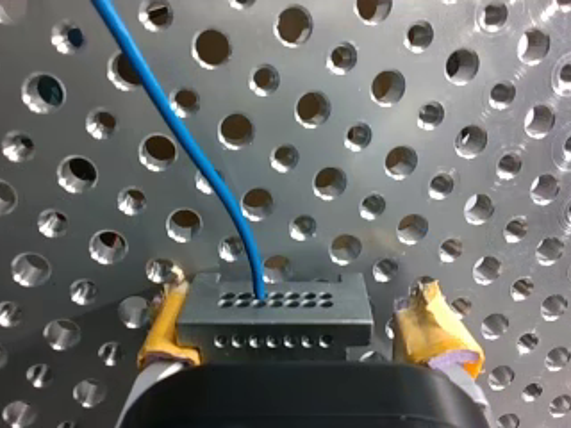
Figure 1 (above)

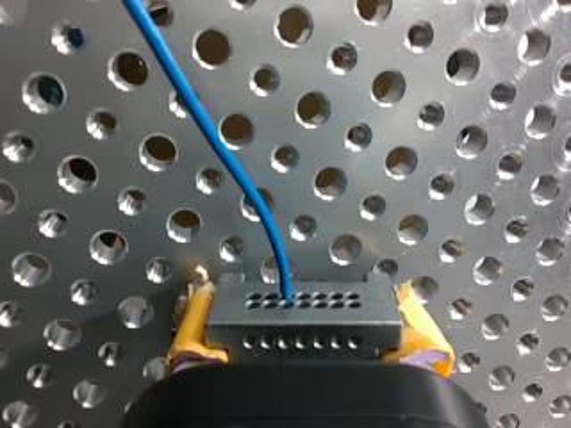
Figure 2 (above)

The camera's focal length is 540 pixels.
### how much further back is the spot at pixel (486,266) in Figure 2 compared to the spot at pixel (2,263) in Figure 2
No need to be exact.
about 3cm

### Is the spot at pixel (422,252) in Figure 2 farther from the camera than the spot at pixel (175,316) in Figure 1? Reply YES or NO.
YES

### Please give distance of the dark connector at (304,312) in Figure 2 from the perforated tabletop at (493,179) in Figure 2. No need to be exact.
about 7cm

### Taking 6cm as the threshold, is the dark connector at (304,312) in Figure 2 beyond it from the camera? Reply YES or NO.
YES

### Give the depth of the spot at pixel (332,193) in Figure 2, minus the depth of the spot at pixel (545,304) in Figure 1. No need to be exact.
-3cm

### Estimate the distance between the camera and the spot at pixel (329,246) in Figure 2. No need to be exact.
about 15cm

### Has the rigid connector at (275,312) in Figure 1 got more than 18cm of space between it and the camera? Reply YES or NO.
NO

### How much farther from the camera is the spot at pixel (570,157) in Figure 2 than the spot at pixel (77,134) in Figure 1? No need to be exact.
2cm

